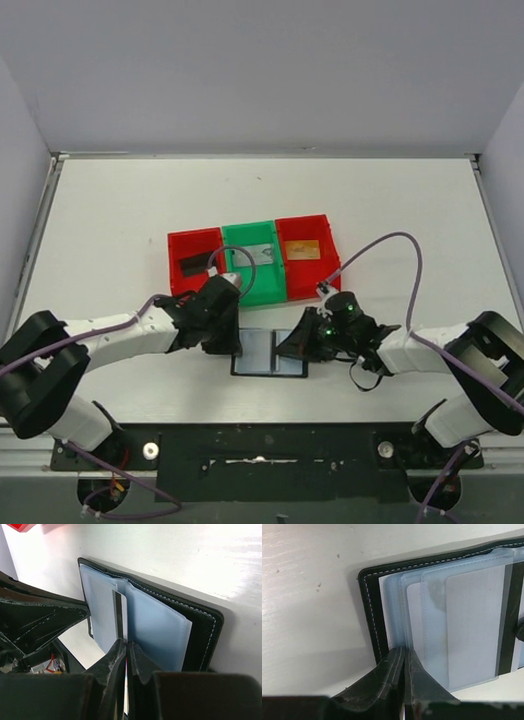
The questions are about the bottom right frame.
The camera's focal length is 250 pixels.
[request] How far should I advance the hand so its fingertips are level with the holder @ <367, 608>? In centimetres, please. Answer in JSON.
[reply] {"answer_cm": 1.0}
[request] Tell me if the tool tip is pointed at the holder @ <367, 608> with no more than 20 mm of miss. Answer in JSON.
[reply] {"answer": false}
